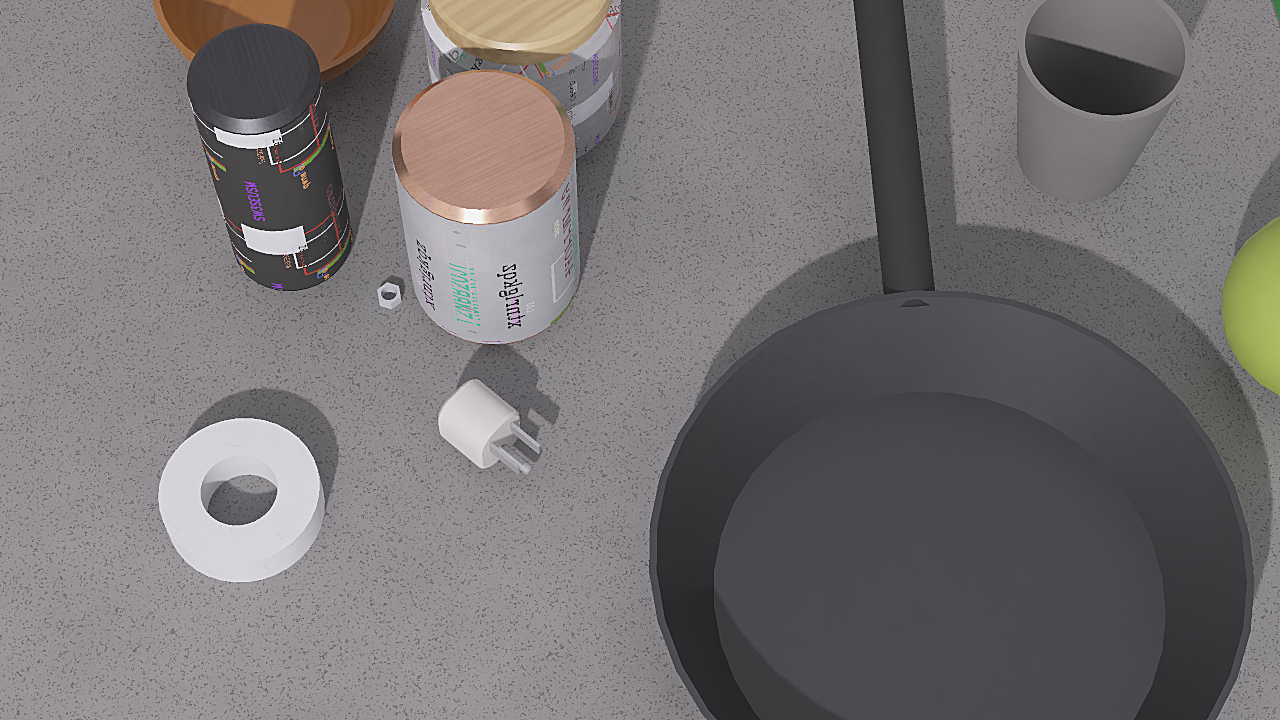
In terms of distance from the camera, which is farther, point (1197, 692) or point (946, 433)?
point (946, 433)

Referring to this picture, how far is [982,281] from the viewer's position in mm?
1071

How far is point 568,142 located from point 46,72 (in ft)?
0.952

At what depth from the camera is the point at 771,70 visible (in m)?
1.123

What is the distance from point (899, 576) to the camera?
1001 millimetres

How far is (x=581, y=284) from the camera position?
1070mm

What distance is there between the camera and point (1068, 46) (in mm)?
1075

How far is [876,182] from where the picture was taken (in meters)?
1.038

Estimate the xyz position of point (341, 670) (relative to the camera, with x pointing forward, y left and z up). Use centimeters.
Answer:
(98.5, 12.2, -12.6)

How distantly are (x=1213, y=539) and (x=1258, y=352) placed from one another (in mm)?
83

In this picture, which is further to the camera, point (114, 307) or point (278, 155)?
point (114, 307)

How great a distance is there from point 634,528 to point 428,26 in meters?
0.233

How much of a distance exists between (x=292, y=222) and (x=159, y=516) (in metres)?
0.136

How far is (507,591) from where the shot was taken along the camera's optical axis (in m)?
1.002

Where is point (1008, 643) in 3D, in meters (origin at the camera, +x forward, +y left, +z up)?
(0.987, -0.150, -0.116)

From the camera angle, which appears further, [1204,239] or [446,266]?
[1204,239]

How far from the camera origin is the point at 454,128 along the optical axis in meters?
0.977

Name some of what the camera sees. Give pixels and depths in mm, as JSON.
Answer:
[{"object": "nut", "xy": [386, 289], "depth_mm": 1065}, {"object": "cup", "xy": [1095, 78], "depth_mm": 1092}]
